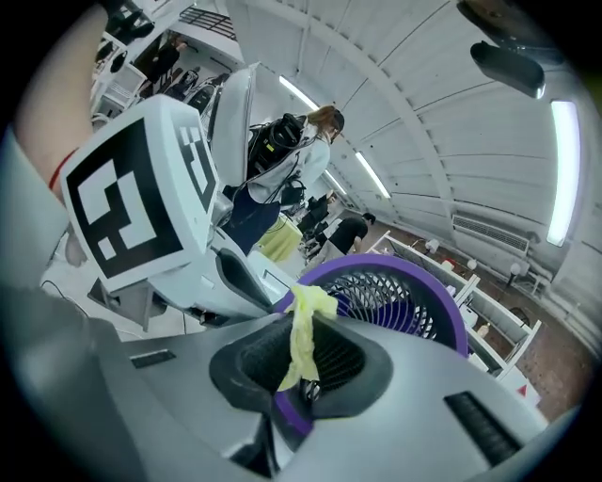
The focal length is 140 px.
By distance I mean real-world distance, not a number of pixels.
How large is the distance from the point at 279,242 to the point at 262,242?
0.723ft

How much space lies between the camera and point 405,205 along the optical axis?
309.5 cm

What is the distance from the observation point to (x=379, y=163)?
8.961 feet

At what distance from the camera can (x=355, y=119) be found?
2152 mm

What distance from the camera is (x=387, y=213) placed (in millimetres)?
4310

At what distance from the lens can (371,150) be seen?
2.593 meters

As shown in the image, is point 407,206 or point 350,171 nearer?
point 407,206

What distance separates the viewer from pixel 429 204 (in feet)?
7.517

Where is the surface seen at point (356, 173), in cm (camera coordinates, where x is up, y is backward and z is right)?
(208.1, -393.4, 162.6)

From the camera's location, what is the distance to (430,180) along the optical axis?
1.859m

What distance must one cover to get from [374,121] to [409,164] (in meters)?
0.969

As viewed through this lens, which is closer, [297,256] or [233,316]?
[233,316]

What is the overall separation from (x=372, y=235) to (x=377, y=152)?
254.7cm

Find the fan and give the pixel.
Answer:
[400,302]

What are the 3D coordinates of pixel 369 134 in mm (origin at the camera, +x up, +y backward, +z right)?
(2101, -2232, 1278)

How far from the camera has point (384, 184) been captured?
8.758 feet

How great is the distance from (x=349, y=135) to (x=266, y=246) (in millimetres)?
3056
